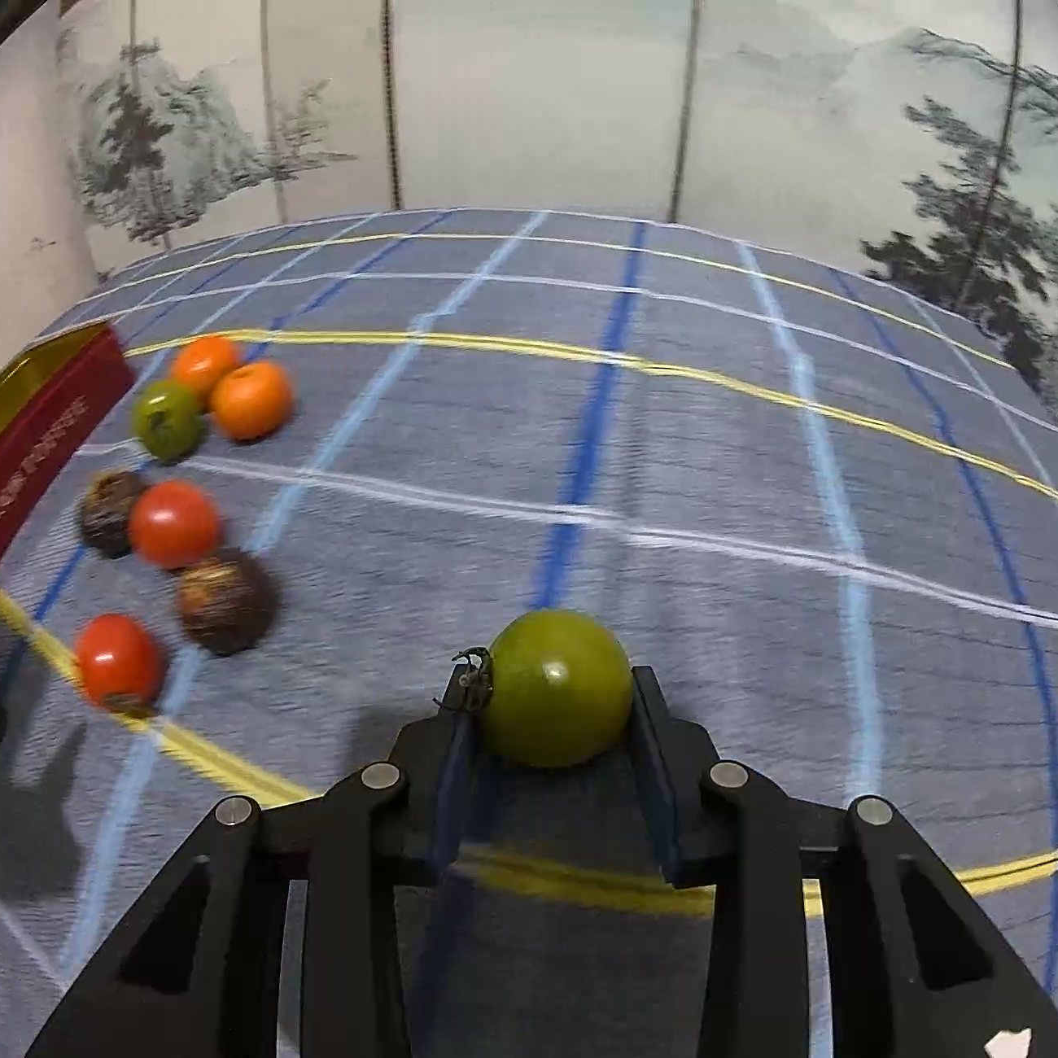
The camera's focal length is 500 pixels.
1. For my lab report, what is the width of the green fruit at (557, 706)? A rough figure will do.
3 centimetres
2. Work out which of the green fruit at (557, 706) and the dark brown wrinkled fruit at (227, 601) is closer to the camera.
the green fruit
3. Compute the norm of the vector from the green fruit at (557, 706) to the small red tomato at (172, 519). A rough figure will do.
14 centimetres
